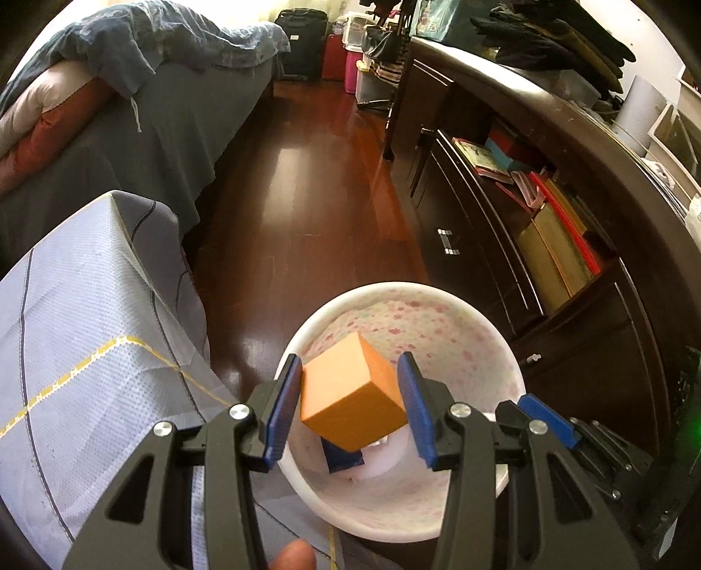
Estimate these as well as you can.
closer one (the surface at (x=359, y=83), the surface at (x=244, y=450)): surface at (x=244, y=450)
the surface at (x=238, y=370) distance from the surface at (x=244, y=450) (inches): 23
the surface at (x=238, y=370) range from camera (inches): 23
